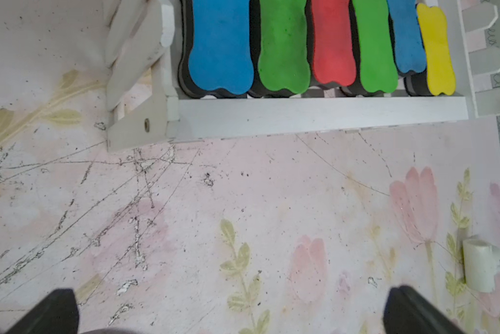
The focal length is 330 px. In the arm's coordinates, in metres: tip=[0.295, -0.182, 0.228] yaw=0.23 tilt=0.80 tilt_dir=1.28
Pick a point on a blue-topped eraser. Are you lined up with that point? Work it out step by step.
Blue-topped eraser: pixel (216, 68)
Going straight down, the gripper lands at: (119, 232)
Gap right in the picture ~ 0.020 m
Gap up in the picture ~ 0.090 m
Picture right, in the arm's axes = (cos(yaw), sin(yaw)) = (cos(0.23), sin(0.23)) = (0.974, 0.228)
Picture up, in the arm's axes = (-sin(yaw), cos(yaw)) = (-0.228, 0.974)
Move = gap right * picture right + gap up * picture up = 0.020 * (0.974, 0.228) + 0.090 * (-0.228, 0.974) = (-0.001, 0.092) m
Target = tip + move = (0.295, -0.182) + (-0.001, 0.092) = (0.294, -0.090) m
Length of the move = sqrt((-0.001)**2 + 0.092**2) = 0.092 m
Lined up (within 0.02 m)? 0.092 >= 0.02, so no
